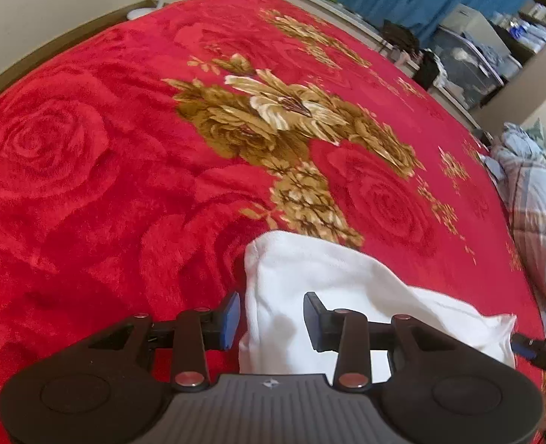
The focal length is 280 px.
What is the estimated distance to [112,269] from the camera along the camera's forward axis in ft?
0.558

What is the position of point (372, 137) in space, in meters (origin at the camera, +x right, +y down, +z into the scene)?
(0.193, -0.166, 0.500)

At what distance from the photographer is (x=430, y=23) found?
172.6cm

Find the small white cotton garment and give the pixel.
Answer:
[317, 280]

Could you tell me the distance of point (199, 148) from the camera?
0.272 metres

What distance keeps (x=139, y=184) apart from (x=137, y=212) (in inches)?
1.10

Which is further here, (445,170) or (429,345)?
(445,170)

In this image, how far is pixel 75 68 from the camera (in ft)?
0.826

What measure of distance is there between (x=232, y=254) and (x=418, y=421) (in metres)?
0.195

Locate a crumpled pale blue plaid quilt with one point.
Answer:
(542, 220)

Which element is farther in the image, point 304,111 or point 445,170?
point 445,170

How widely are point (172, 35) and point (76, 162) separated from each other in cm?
34.3

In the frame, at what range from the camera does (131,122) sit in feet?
0.811

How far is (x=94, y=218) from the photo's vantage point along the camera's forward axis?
0.181 metres

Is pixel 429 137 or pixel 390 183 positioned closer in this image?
pixel 390 183

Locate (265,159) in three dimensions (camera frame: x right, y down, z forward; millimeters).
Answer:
(-9, -71, 311)

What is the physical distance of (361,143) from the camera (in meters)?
0.458

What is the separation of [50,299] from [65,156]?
0.419ft

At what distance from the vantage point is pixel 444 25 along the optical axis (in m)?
1.623
